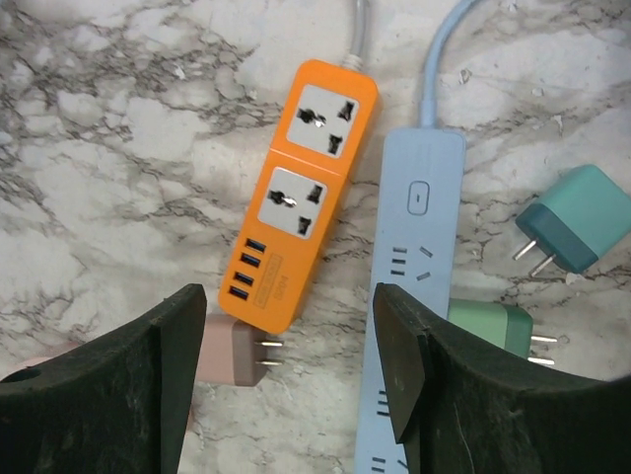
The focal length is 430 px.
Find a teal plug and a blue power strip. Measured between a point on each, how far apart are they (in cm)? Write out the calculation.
Teal plug: at (584, 214), depth ≈ 21.9 cm
Blue power strip: at (424, 157), depth ≈ 23.3 cm
Difference in the image plane ≈ 8.6 cm
Depth difference = 23.3 - 21.9 = 1.4 cm
Straight-line distance = √(difference in the image plane² + depth difference²) = √(8.6² + 1.4²) = 8.7 cm
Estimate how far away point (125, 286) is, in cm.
31.3
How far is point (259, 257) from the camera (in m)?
0.26
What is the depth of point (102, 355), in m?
0.09
